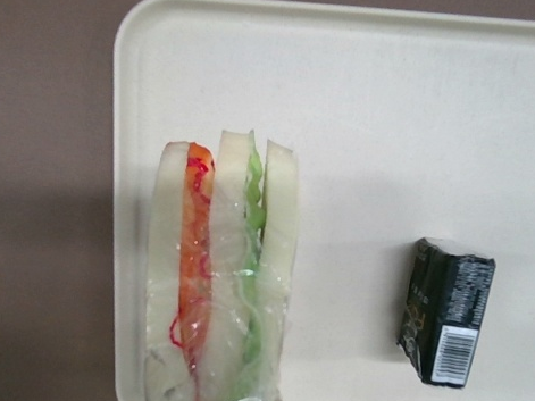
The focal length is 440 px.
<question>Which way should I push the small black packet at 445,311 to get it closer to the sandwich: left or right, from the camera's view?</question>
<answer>left</answer>
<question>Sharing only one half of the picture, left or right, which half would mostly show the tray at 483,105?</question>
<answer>right</answer>
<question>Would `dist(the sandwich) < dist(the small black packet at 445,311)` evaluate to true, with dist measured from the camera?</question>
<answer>yes</answer>
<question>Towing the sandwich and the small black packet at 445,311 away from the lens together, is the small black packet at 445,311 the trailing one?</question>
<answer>no</answer>
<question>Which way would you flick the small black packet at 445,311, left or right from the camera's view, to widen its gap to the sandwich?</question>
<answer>right</answer>
